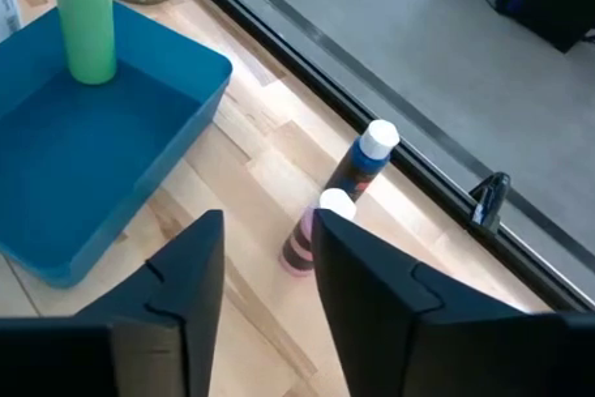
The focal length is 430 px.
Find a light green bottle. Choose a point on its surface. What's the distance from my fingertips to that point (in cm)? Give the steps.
Where the fingertips would meet: at (277, 231), depth: about 10.9 cm
Light green bottle: at (85, 11), depth: about 38.1 cm
Forward = object depth - fingertip depth = 38.1 - 10.9 = 27.2 cm
Right of the fingertips: about -14.6 cm
Down from the fingertips: about -15.1 cm
Total distance = sqrt(forward^2 + right^2 + down^2) = sqrt(27.2^2 + (-14.6)^2 + (-15.1)^2) = 34.4 cm
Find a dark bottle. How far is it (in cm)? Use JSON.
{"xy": [369, 154], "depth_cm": 35.7}
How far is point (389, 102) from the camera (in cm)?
181.2
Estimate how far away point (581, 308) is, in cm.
37.9
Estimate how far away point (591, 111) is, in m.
2.013
